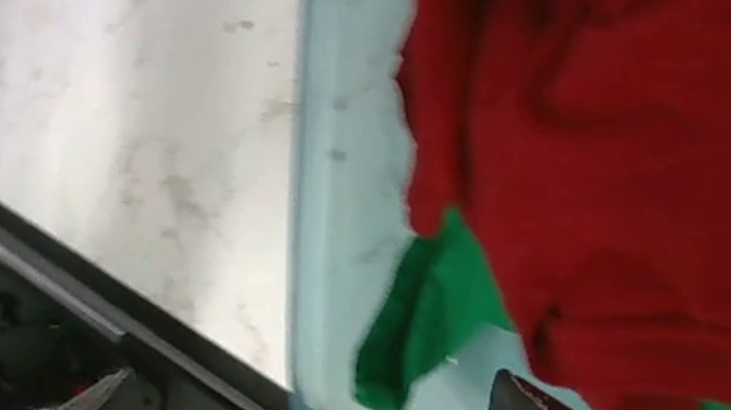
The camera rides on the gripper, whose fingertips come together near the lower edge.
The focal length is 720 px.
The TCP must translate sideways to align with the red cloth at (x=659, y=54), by 96 millimeters right.
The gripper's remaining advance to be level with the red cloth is 97 millimeters.
